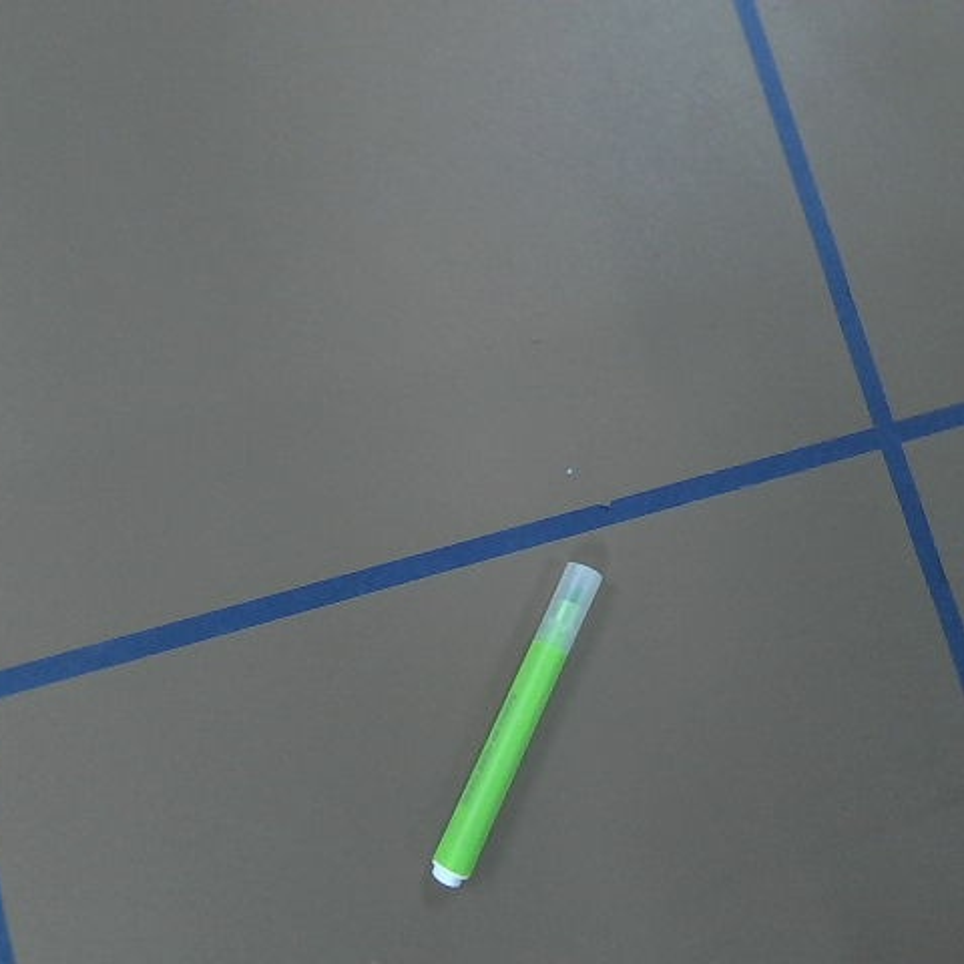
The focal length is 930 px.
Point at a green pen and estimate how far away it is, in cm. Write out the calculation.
Location: (458, 848)
Opposite edges: (444, 882), (589, 566)
Apparent span = √((589 - 444)² + (882 - 566)²) = 348 px
Physical span ≈ 13.4 cm
Depth = focal length · physical span / apparent span = 930 · 13.4 / 348 = 35.8 cm
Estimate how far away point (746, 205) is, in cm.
42.3
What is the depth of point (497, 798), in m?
0.361
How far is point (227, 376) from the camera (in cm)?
38.2
